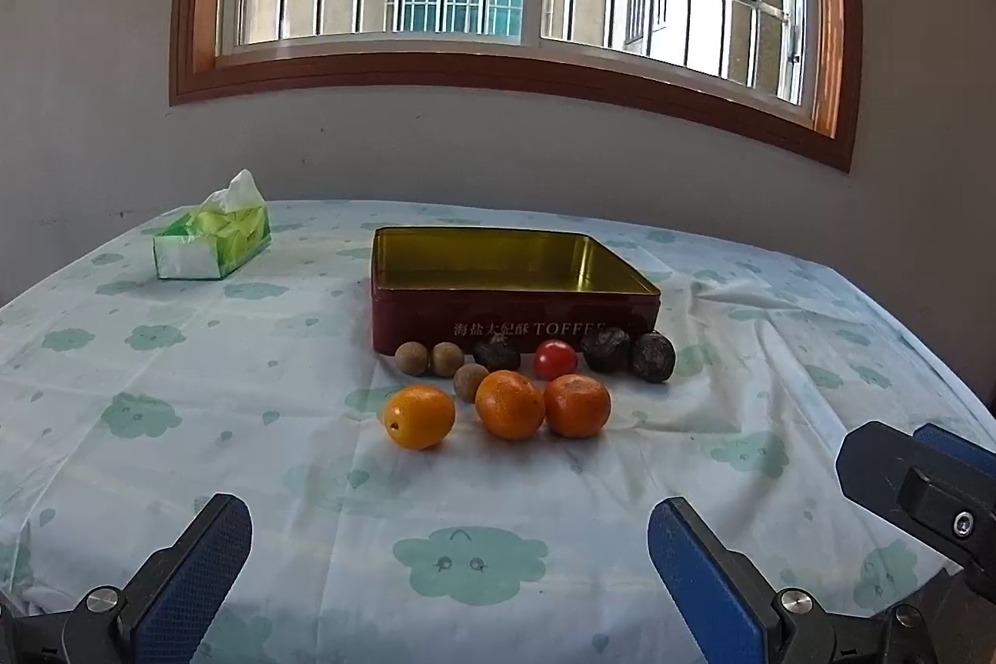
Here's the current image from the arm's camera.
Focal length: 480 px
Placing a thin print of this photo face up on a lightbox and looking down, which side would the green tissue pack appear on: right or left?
left
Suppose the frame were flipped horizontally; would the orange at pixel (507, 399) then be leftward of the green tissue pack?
yes
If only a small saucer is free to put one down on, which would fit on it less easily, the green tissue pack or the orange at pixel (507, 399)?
the green tissue pack
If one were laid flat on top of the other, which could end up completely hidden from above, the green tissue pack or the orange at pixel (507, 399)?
the orange
